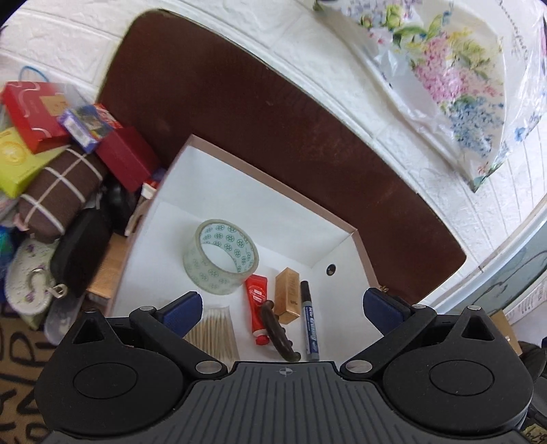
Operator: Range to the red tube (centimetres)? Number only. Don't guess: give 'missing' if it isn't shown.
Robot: 33.3
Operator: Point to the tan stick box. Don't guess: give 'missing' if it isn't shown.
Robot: <287, 295>
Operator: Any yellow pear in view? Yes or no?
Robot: no
